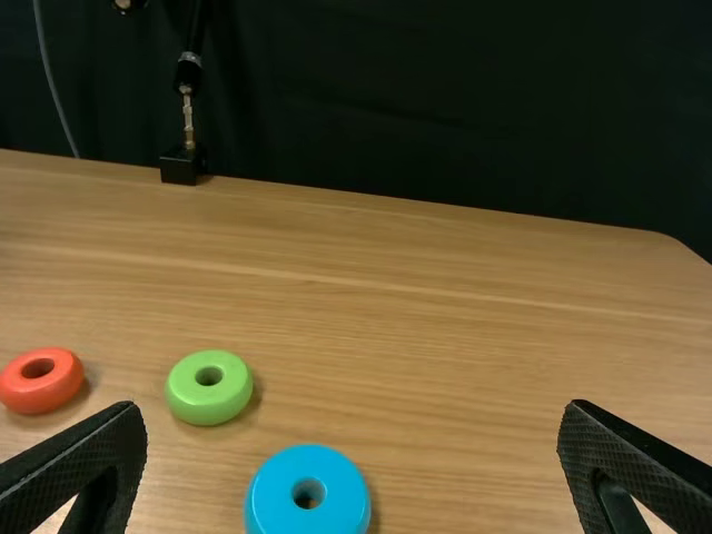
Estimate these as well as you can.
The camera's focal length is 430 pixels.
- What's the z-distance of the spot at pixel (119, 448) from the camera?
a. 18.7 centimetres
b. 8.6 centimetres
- b.
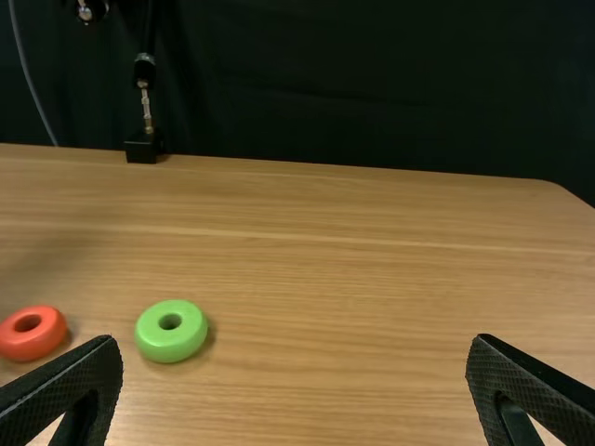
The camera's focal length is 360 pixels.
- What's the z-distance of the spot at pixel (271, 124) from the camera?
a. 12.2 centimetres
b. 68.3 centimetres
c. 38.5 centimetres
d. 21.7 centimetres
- b.
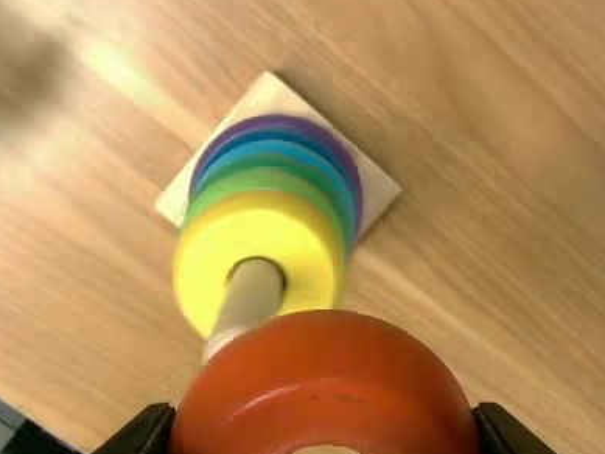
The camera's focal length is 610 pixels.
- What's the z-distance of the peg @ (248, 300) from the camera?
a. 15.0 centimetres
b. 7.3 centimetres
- a.
